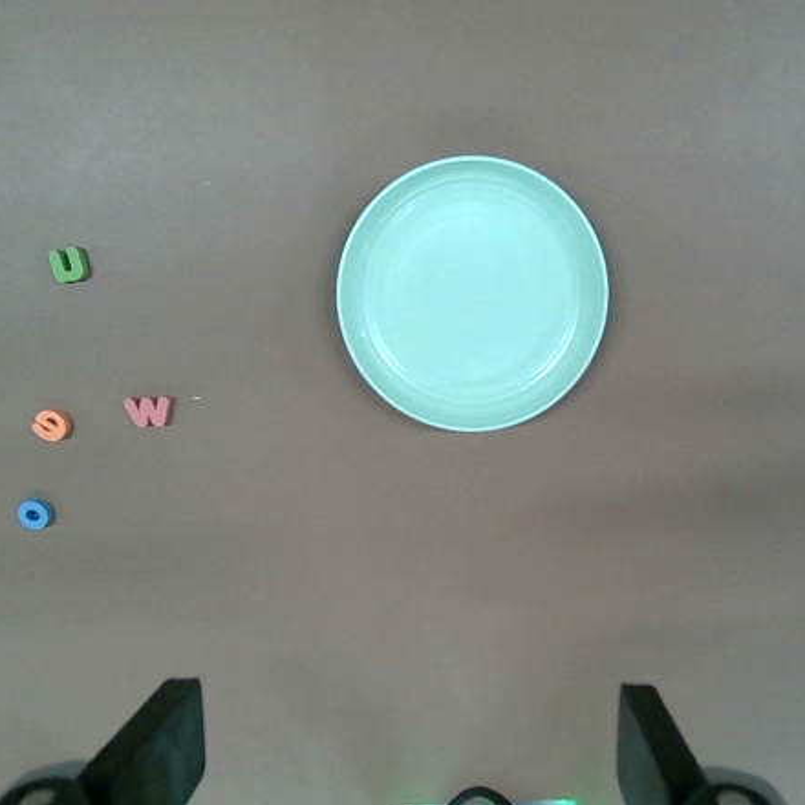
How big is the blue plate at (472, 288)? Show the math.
Actual size ≈ 20.0 cm
Edge pixels: (472, 156), (472, 430)
Size in the image = 430 - 156 = 274 px
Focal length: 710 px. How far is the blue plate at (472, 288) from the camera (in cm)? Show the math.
Distance from the camera = focal length * actual size / size in the image = 710 * 20.0 / 274 = 51.8 cm
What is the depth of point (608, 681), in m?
0.643
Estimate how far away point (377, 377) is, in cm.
54.2
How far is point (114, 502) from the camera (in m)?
0.592
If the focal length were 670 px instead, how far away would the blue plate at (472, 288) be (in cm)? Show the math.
Distance from the camera = focal length * actual size / size in the image = 670 * 20.0 / 274 = 48.9 cm
